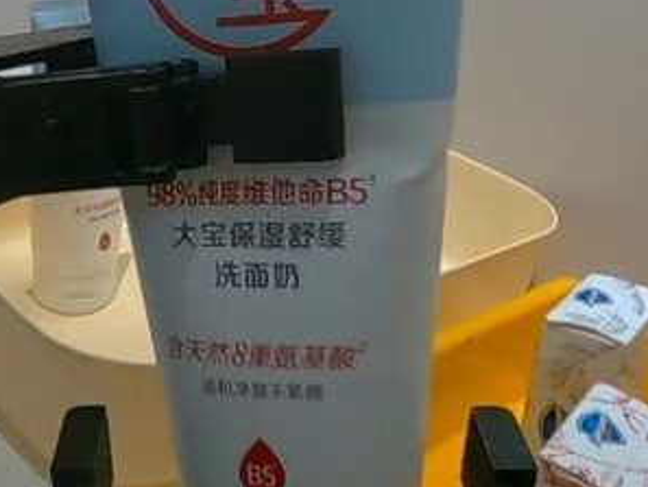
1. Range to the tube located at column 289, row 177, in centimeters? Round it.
15 cm
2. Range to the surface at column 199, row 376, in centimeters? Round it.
16 cm
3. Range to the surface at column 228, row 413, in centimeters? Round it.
17 cm
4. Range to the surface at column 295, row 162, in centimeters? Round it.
14 cm
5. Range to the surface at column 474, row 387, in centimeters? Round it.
43 cm
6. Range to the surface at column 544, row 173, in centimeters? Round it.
55 cm
